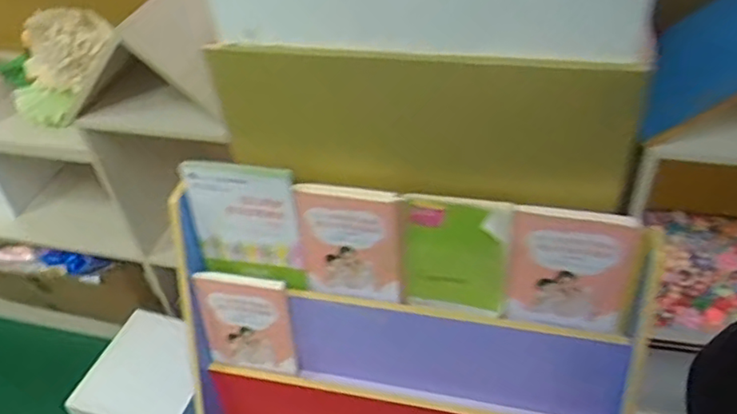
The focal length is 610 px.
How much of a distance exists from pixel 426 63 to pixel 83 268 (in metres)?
1.183

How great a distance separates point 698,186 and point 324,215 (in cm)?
72.7

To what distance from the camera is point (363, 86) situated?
0.945 metres

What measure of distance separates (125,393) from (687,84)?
4.417ft

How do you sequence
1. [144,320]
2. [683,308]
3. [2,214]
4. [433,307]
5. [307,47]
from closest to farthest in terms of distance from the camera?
[307,47]
[433,307]
[683,308]
[144,320]
[2,214]

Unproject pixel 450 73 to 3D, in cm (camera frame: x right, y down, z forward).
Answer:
(11.7, -19.1, 86.8)

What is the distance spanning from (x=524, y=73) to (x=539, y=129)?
0.520 ft

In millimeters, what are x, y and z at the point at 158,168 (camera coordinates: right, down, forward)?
(-460, -85, 1329)

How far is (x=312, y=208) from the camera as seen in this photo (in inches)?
40.64

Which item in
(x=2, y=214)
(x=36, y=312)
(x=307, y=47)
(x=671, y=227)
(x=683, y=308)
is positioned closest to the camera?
(x=307, y=47)

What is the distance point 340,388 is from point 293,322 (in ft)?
0.544

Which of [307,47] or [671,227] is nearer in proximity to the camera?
[307,47]

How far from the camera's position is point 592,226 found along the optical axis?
3.028ft

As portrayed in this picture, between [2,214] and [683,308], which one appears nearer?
[683,308]

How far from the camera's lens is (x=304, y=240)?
1.089m

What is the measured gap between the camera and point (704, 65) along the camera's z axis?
39.02 inches

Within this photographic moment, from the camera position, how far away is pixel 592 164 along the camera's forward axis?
1.050 meters

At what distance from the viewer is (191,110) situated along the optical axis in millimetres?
1218

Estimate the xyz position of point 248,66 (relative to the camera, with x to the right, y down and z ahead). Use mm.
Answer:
(-189, -222, 956)

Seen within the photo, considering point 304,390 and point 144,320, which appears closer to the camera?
point 304,390

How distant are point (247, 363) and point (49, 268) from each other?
76.1cm

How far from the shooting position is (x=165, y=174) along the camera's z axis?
133.8 cm

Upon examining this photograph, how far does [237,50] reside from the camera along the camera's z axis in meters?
0.928
